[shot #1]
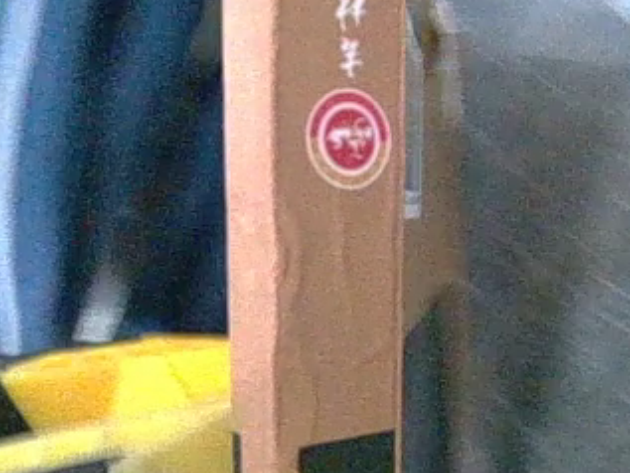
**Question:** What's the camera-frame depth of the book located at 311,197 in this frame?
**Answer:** 0.063 m or so.

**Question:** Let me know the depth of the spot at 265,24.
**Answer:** It's about 0.062 m away.

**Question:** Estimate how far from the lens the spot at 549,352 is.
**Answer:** Roughly 0.192 m from the viewpoint.

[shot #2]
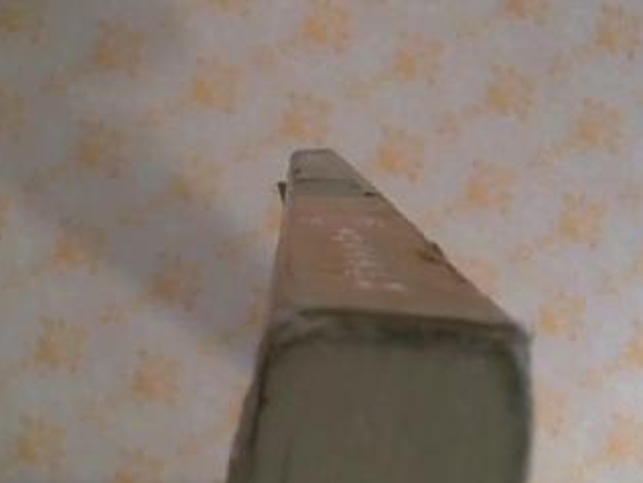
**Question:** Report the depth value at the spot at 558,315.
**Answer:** Looks like 0.772 m.

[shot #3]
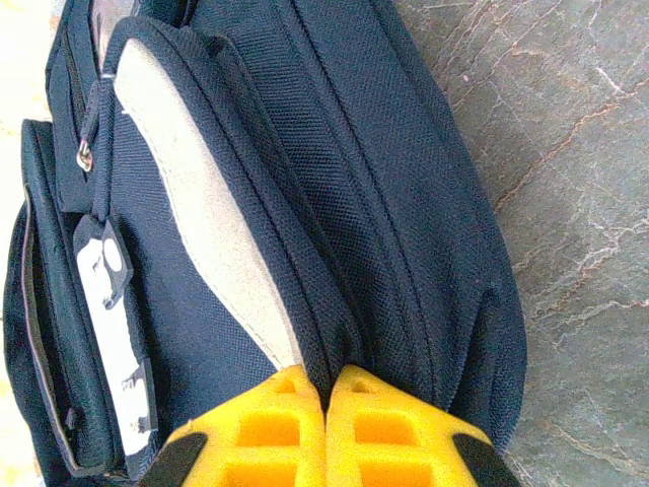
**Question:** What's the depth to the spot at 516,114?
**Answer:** The camera is 0.131 m from the spot at 516,114.

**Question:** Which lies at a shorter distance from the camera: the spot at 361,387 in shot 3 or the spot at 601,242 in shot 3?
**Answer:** Looks like the spot at 361,387 in shot 3.

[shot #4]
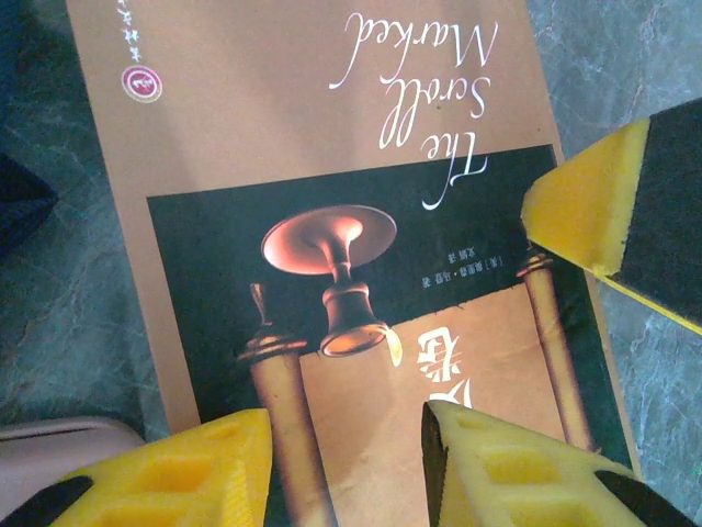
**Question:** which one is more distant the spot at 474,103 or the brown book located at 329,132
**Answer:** The more distant is the spot at 474,103.

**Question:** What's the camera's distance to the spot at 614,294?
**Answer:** Maybe 0.175 m.

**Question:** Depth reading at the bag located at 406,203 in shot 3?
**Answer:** Somewhere near 0.092 m.

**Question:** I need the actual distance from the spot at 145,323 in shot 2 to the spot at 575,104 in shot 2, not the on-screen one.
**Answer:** The distance is about 0.466 m.

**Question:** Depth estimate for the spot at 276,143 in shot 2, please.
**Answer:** Around 0.774 m.

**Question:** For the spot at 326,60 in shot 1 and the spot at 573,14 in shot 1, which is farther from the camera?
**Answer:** The spot at 573,14 in shot 1 lies farther out.

